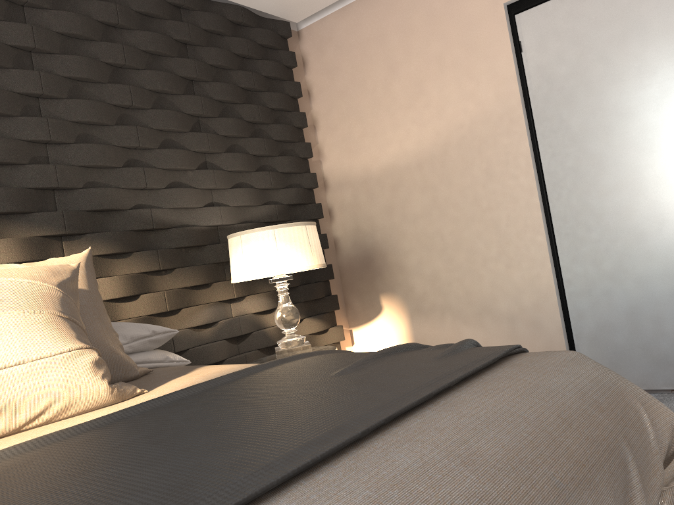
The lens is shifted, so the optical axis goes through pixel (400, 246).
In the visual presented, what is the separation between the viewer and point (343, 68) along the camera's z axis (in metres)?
3.74

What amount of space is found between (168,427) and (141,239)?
6.32 feet

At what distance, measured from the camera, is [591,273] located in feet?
9.77

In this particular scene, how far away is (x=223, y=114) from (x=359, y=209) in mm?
1024

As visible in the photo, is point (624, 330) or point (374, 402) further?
point (624, 330)

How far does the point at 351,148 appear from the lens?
12.3 feet

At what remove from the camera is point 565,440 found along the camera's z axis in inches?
37.6

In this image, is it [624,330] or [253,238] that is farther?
[624,330]

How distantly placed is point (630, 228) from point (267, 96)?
7.25 ft

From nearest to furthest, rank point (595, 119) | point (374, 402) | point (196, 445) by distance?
point (196, 445) < point (374, 402) < point (595, 119)

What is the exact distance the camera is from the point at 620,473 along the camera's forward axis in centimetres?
100

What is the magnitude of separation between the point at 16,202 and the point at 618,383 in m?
2.28

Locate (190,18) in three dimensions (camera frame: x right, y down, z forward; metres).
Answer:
(-1.14, -1.24, 3.16)

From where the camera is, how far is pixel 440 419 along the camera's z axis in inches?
37.1

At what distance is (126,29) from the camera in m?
2.83

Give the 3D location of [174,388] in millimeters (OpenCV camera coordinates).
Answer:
(-593, 372, 1514)

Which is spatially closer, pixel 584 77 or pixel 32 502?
pixel 32 502

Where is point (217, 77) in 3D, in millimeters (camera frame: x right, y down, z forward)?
(-1025, -951, 3245)

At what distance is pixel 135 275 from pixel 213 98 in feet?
3.61

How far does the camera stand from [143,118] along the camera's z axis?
2827mm

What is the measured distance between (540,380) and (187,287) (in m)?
2.16

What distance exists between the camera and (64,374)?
1330mm

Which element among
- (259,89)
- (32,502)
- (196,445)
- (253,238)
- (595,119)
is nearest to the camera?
(32,502)
